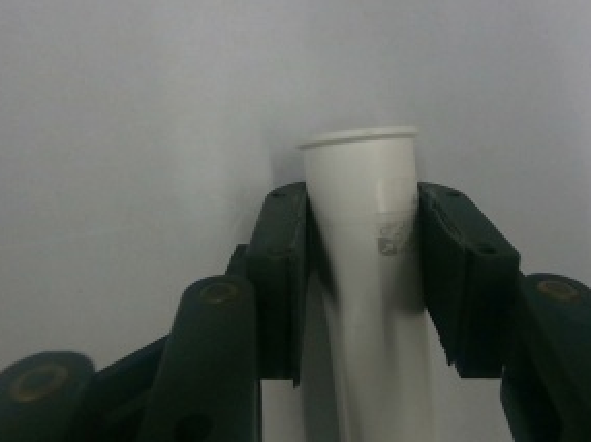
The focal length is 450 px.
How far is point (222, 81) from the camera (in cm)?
10.7
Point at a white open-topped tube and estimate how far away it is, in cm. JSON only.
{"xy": [362, 182], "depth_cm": 8.1}
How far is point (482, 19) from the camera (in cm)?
11.5
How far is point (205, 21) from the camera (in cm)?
10.7
